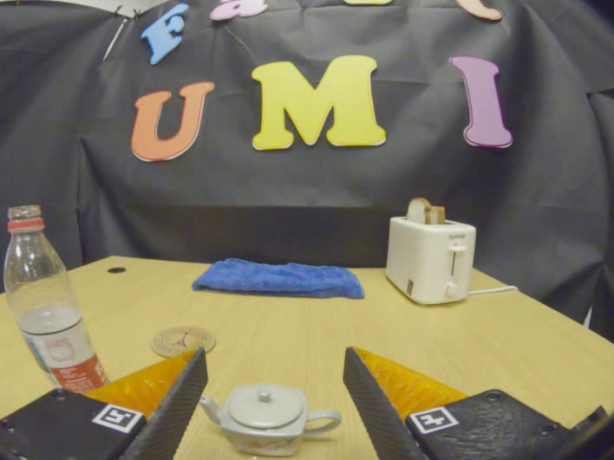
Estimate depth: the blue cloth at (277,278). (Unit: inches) 23.5 inches
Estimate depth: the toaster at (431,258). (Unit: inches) 18.4 inches
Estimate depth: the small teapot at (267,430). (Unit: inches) 5.3 inches
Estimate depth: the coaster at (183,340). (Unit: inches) 13.2 inches
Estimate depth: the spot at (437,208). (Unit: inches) 21.4 inches
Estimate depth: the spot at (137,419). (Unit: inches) 2.3 inches
